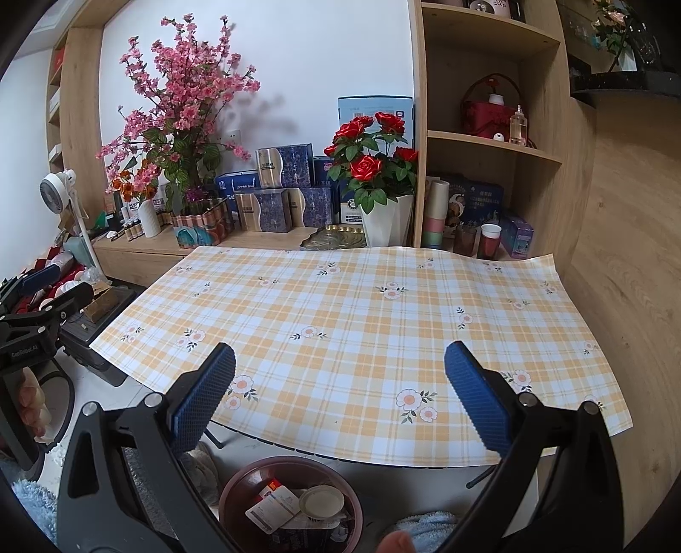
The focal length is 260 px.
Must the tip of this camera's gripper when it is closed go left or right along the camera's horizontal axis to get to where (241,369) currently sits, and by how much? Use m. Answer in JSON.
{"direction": "left", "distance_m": 0.175}

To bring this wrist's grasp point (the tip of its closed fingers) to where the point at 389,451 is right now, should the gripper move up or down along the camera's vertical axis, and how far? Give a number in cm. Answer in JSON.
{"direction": "down", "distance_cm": 20.1}

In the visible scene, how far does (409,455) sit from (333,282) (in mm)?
437

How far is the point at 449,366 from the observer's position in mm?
102

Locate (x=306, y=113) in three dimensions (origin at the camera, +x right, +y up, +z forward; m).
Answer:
(-0.143, 0.652, 0.926)

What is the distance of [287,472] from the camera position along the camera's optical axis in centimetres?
41.5

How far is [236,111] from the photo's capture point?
971 millimetres

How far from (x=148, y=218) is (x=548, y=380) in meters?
1.625

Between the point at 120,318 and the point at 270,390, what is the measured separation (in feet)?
1.654

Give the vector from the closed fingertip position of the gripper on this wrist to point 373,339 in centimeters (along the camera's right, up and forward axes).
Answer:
(5.9, -8.6, 34.2)

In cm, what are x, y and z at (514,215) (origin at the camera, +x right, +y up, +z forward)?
(64.5, 21.3, 80.7)

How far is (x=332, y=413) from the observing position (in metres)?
0.343

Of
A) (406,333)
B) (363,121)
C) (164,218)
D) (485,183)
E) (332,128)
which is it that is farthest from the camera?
(164,218)

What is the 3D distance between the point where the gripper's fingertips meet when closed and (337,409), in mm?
275

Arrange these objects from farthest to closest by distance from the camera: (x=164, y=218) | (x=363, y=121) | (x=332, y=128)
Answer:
(x=164, y=218)
(x=332, y=128)
(x=363, y=121)

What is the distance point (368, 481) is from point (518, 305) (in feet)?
2.129

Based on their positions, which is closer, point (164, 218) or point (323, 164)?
point (323, 164)

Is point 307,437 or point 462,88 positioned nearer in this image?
point 307,437

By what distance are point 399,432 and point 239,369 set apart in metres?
0.283

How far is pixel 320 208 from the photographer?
968 millimetres

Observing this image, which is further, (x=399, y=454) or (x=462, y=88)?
(x=462, y=88)

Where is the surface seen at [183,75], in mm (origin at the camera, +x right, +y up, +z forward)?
(-647, 808, 694)

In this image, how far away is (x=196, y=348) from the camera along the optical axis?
451 millimetres

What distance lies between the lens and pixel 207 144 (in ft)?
3.159

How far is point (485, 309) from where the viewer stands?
20.36 inches

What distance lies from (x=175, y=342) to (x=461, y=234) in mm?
831

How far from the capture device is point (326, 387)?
38.4 cm
